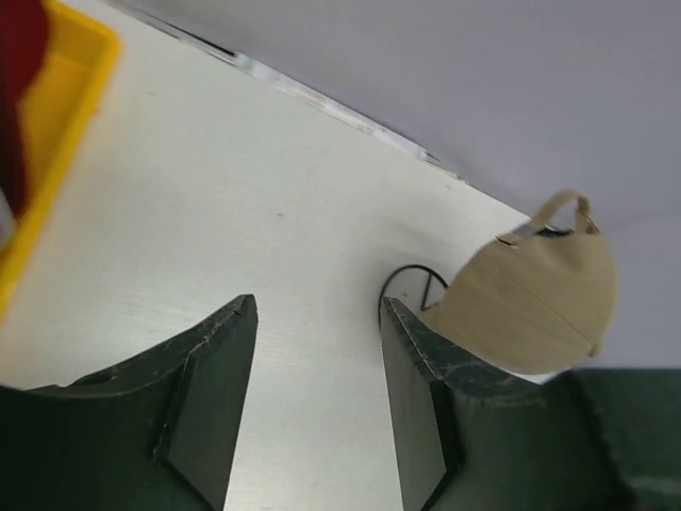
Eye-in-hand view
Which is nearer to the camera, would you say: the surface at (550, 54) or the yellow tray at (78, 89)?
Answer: The yellow tray at (78, 89), it seems.
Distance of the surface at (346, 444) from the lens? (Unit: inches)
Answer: 19.6 inches or so.
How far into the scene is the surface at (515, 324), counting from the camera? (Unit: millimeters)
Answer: Its depth is about 390 millimeters.
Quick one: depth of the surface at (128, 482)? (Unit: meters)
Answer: I'd say 0.064 meters.
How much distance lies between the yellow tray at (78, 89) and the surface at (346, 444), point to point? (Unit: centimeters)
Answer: About 47.8 centimeters apart.
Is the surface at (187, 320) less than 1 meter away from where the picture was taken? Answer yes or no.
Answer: Yes
